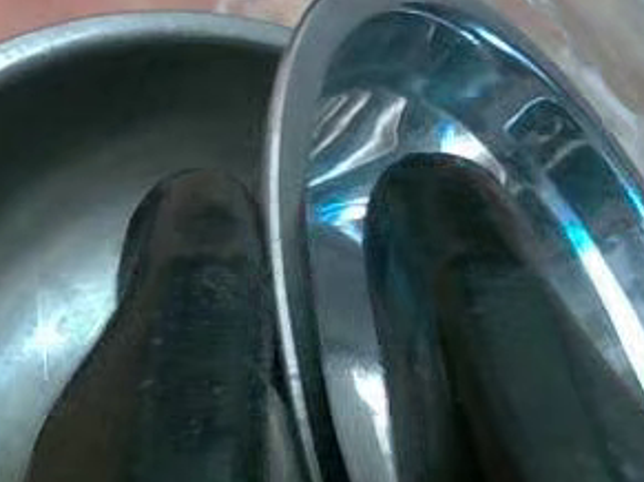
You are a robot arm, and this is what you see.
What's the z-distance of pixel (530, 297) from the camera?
~7.4 cm
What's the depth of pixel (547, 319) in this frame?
~7.2 cm
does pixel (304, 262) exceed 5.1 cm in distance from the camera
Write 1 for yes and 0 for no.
1
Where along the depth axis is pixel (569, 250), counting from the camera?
~19.7 cm
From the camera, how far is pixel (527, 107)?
~17.9 cm
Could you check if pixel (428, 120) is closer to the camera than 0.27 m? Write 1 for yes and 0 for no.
1
